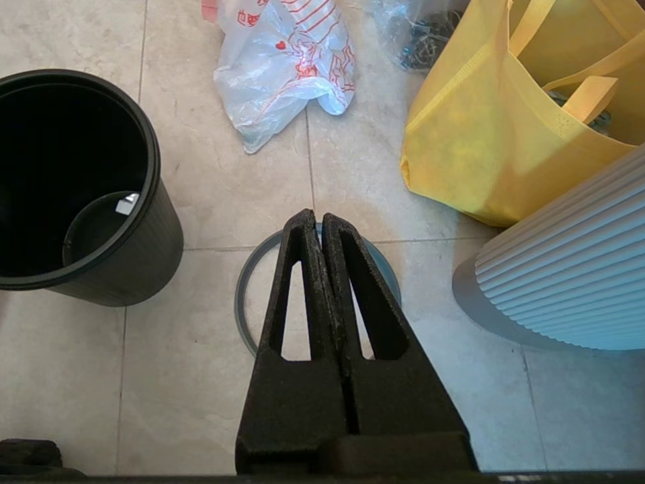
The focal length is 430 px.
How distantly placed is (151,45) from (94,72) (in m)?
0.118

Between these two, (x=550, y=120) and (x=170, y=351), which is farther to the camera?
(x=170, y=351)

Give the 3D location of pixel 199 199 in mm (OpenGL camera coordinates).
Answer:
(-207, 71, -713)

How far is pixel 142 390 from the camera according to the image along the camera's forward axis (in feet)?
2.000

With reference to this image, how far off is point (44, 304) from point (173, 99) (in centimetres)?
41.0

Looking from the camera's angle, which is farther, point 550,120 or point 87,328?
point 87,328

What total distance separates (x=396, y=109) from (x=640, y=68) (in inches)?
15.33

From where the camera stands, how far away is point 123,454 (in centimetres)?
58.2

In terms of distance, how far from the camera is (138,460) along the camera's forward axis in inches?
22.96

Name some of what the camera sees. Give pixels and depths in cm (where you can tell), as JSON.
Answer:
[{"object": "grey ring", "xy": [240, 290]}, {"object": "bin", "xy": [136, 268], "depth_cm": 50.7}]

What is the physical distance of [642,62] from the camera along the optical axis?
471mm

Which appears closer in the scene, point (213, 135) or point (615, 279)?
point (615, 279)

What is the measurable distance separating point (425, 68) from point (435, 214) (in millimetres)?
280

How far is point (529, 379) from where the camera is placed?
68.9cm

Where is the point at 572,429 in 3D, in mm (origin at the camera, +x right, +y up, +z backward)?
(370, -280, -672)

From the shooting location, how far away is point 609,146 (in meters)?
0.441

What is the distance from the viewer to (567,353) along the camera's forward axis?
2.346 feet

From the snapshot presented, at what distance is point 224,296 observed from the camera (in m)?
0.667
